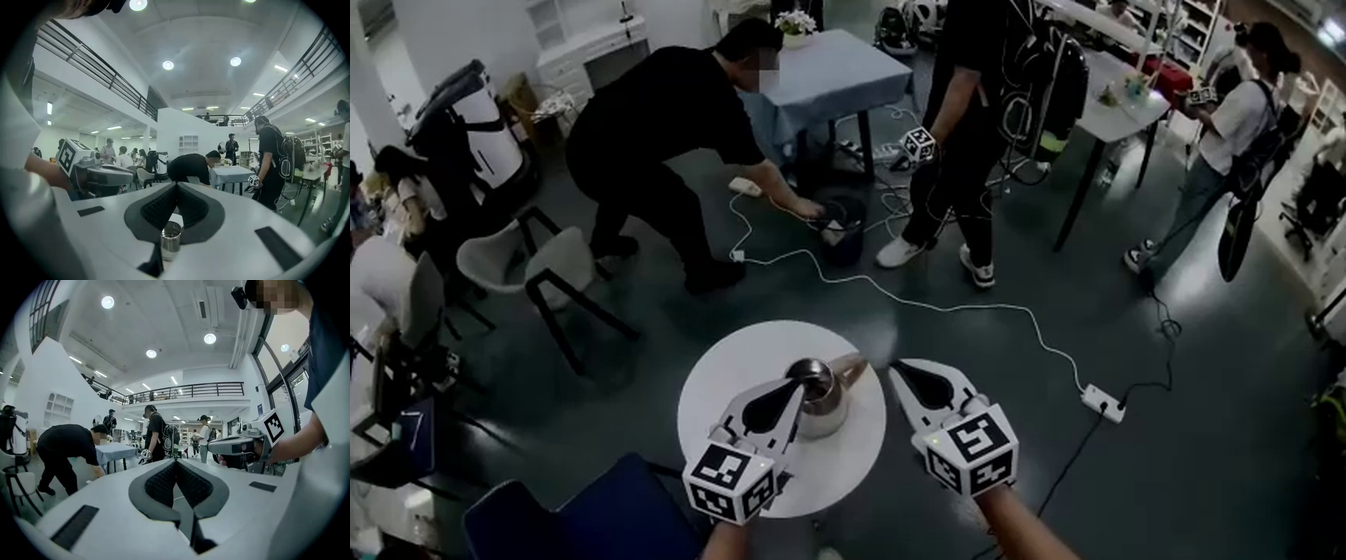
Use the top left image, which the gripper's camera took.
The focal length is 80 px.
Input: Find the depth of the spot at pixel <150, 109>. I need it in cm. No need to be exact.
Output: 481 centimetres
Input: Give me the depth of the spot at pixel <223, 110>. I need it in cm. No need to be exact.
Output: 819 centimetres
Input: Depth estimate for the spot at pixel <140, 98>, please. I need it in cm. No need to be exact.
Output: 368 centimetres
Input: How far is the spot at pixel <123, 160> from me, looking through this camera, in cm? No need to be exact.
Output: 200 centimetres
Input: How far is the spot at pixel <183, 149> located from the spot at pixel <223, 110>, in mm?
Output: 7346 millimetres
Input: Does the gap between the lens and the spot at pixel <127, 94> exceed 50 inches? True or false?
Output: True
